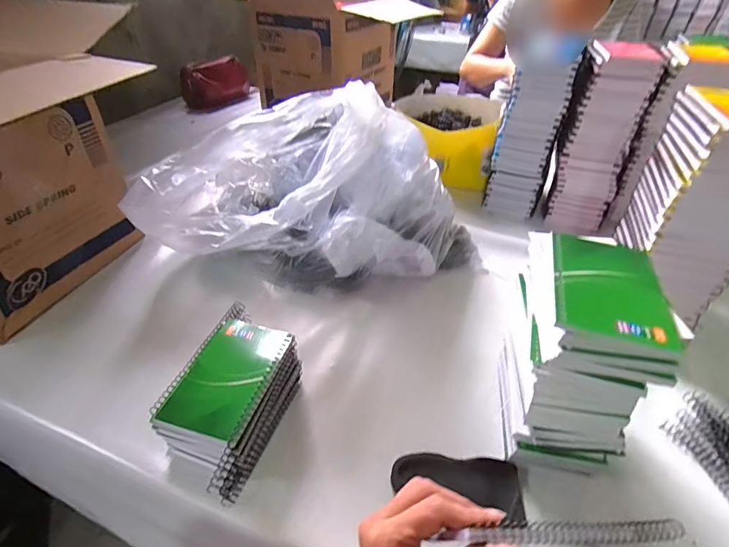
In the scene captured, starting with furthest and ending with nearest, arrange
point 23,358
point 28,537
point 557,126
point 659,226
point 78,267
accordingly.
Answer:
point 28,537
point 557,126
point 78,267
point 23,358
point 659,226

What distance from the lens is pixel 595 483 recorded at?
0.423 m

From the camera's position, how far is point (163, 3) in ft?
4.109

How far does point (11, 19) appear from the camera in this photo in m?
0.727

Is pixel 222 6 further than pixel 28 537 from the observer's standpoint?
Yes

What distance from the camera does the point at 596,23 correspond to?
1.148 m

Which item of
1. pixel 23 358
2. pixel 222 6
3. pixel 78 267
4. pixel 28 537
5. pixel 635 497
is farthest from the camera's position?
pixel 222 6

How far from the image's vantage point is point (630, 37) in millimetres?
1151

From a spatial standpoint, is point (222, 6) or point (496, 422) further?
point (222, 6)

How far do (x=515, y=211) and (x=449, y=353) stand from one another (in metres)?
0.384

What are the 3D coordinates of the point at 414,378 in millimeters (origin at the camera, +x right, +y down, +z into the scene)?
(60, 128, 508)

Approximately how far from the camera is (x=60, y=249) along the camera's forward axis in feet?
1.891

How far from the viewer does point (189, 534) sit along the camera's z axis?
0.395 metres

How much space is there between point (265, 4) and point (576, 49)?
84.8 cm

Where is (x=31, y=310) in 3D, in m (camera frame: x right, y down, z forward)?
(-0.456, 0.051, 0.555)

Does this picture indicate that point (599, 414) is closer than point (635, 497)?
Yes

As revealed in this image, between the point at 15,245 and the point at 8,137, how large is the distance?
0.132 m

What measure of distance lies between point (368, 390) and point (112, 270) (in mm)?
450

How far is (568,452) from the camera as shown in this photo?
1.279 ft

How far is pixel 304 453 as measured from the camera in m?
0.421

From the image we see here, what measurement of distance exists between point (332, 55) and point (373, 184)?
0.547m

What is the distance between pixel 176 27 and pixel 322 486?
1455mm

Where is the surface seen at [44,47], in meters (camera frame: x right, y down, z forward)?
(-0.621, -0.437, 0.790)
